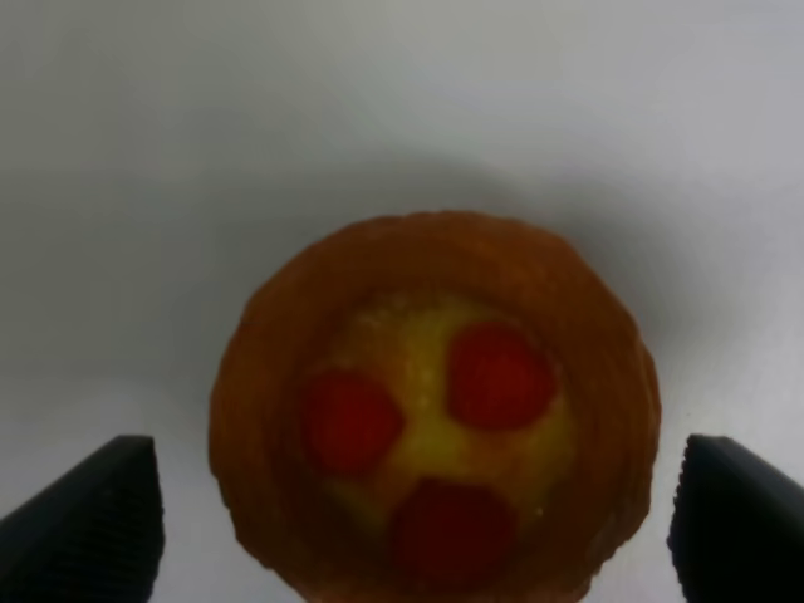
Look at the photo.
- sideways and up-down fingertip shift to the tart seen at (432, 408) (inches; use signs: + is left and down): (+0.0, -0.6)
